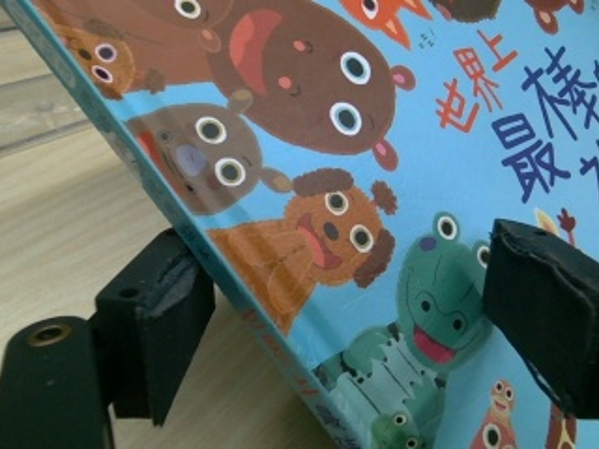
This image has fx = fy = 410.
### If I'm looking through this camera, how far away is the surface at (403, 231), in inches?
3.7 inches

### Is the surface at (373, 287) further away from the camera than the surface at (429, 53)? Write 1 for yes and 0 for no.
0

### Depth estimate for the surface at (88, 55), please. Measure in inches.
3.1 inches

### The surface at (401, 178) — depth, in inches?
3.9 inches

